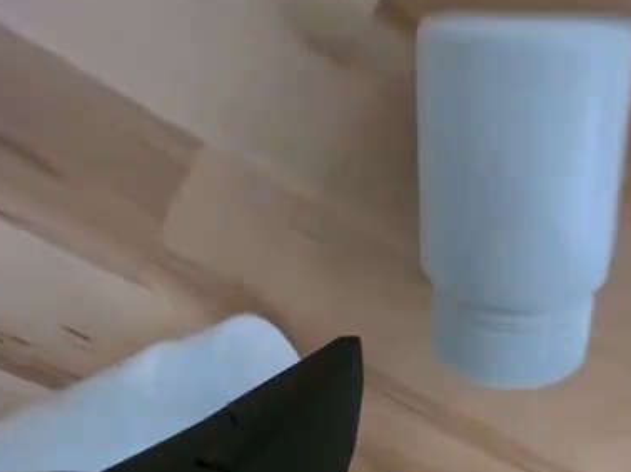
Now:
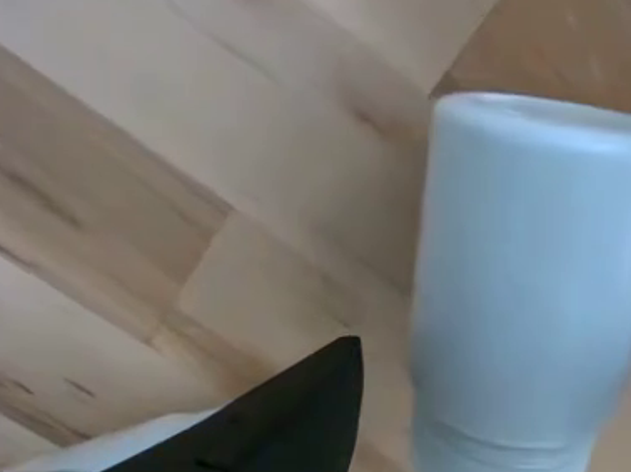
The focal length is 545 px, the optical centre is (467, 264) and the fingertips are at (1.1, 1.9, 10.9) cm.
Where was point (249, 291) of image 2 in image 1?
[227, 220]
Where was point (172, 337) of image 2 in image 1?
[159, 273]
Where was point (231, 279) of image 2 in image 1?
[209, 210]
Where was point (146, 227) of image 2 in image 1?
[121, 169]
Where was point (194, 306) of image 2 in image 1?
[175, 240]
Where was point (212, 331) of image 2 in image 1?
[196, 262]
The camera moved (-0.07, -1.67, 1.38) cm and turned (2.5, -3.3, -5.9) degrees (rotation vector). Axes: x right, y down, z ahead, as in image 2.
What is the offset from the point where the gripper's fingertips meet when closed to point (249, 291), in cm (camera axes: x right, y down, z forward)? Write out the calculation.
Match in image 1: (227, 220)
Lens distortion: small
With the camera's turn undone = (227, 220) rotated by (-2.5, 3.3, 5.9) degrees = (269, 222)
Parallax in y = 222 − 291 = -69 px
Pixels from centre = 222 − 264 = -42 px
Depth = (focal length × move down − pixels from centre × move ahead) / parallax = (545 × (-1.67) − (-42) × 1.38) / (-69) = (-910.15 − (-57.96)) / (-69) = -852.19 / (-69) = 12.4 cm
Right of the camera = (x − centre x) × depth / focal length = (249 − 467) × 12.4 / 545 = -5.0 cm
Down from the camera = (y − centre y) × depth / focal length = (291 − 264) × 12.4 / 545 = 0.6 cm
Offset = (right, down, depth) − fingertips = (-5.0, 0.6, 12.4) − (1.1, 1.9, 10.9) = (-6.1, -1.3, 1.5) cm
Between the fingers? no
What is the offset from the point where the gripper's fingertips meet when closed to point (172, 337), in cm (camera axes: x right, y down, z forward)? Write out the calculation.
Match in image 1: (159, 273)
Lens distortion: small
With the camera's turn undone = (159, 273) rotated by (-2.5, 3.3, 5.9) degrees = (198, 267)
Parallax in y = 267 − 337 = -70 px
Pixels from centre = 267 − 264 = 3 px
Depth = (focal length × move down − pixels from centre × move ahead) / parallax = (545 × (-1.67) − 3 × 1.38) / (-70) = (-910.15 − 4.14) / (-70) = -914.29 / (-70) = 13.1 cm
Right of the camera = (x − centre x) × depth / focal length = (172 − 467) × 13.1 / 545 = -7.1 cm
Down from the camera = (y − centre y) × depth / focal length = (337 − 264) × 13.1 / 545 = 1.8 cm
Offset = (right, down, depth) − fingertips = (-7.1, 1.8, 13.1) − (1.1, 1.9, 10.9) = (-8.2, -0.1, 2.2) cm
Between the fingers? no
